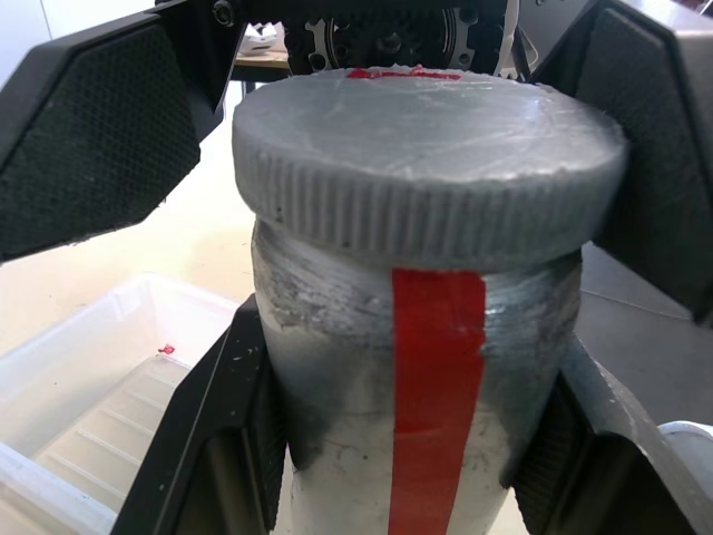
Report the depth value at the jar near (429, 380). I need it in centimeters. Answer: Around 5.5 centimeters
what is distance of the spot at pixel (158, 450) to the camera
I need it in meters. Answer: Around 0.058 meters
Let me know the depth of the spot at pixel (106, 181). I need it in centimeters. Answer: Around 6.4 centimeters
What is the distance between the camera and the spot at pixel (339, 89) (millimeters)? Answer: Around 65 millimeters
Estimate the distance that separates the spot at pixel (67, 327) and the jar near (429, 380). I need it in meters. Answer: Around 0.276 meters
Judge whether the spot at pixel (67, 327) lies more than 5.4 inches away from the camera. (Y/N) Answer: Y
